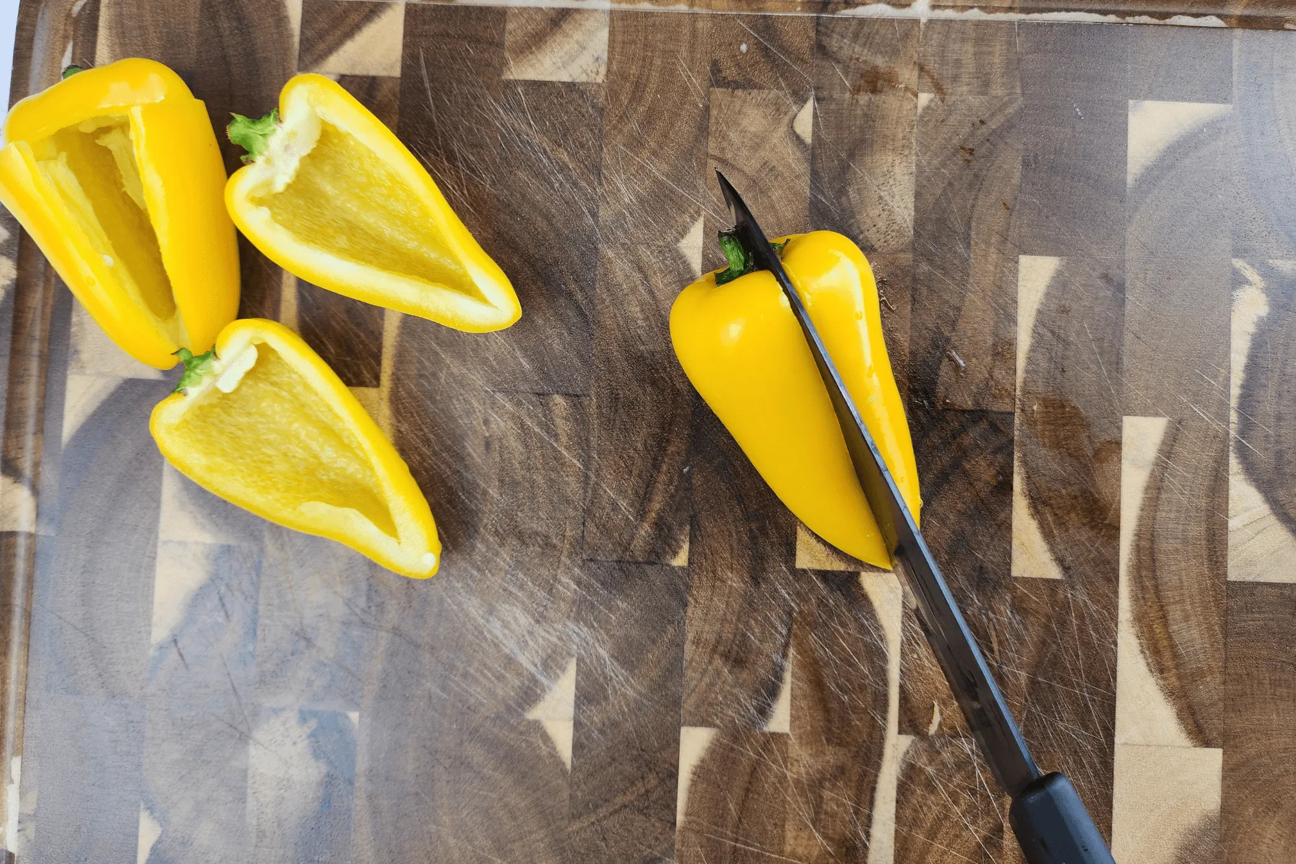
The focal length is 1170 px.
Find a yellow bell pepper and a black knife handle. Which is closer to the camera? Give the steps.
Yellow bell pepper: at (789, 384), depth: about 35.1 cm
Black knife handle: at (1055, 824), depth: about 27.8 cm
Compare the depths: 27.8 < 35.1
Answer: black knife handle
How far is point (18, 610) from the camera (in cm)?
38.6
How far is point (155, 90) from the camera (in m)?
0.357
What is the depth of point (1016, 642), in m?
0.377
